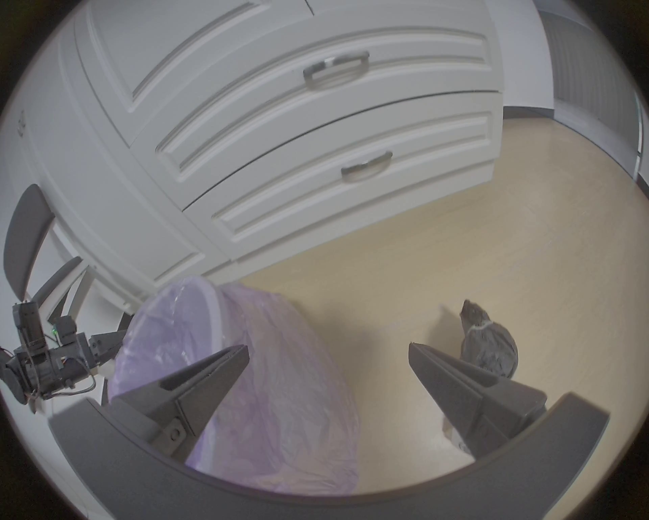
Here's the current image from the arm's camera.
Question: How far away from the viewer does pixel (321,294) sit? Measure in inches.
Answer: 14.9in

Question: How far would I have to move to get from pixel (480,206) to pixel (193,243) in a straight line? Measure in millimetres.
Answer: 745mm

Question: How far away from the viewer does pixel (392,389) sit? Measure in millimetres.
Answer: 221mm

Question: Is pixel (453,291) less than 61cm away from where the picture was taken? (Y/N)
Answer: Y

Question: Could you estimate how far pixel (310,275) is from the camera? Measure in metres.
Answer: 0.423m

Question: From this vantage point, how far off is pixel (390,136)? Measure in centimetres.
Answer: 28.0cm

